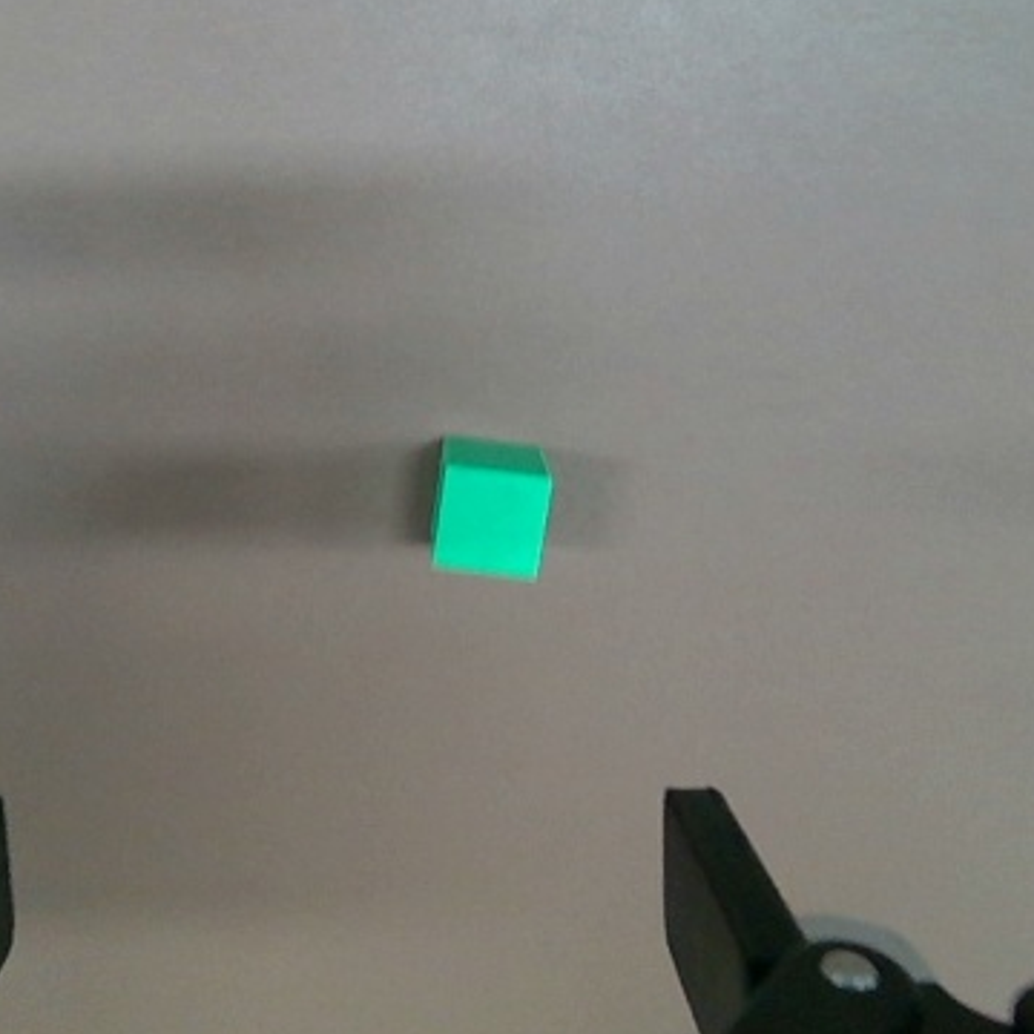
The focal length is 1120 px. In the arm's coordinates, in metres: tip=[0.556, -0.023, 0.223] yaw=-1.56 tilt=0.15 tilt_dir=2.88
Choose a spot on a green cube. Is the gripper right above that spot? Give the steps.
Green cube: at (492, 486)
Spot straight below the gripper: (399, 411)
Offset right in the image ≈ 0.031 m
Offset up in the image ≈ -0.017 m
Image right, in the arm's axes = (cos(yaw), sin(yaw)) = (cos(-1.56), sin(-1.56)) = (0.011, -1.000)
Image up, in the arm's axes = (-sin(yaw), cos(yaw)) = (1.000, 0.011)
Move = offset right × image right + offset up × image up = 0.031 × (0.011, -1.000) + (-0.017) × (1.000, 0.011) = (-0.017, -0.031) m
Target = tip + move = (0.556, -0.023) + (-0.017, -0.031) = (0.539, -0.054) m
Length of the move = √((-0.017)² + (-0.031)²) = 0.035 m
Lined up (within 0.02 m)? 0.035 ≥ 0.02, so no
